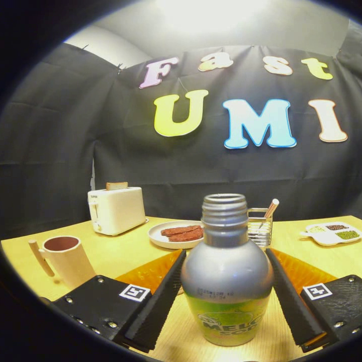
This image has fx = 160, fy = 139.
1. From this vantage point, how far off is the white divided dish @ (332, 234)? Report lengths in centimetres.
28.1 centimetres
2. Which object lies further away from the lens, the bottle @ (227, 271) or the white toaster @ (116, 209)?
the white toaster
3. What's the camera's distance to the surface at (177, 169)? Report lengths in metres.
0.801 metres
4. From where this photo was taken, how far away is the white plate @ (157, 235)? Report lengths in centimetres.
46.1 centimetres
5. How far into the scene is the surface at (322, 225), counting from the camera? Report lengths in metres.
0.356 metres
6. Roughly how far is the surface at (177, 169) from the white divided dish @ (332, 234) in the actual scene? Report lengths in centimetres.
70.4 centimetres
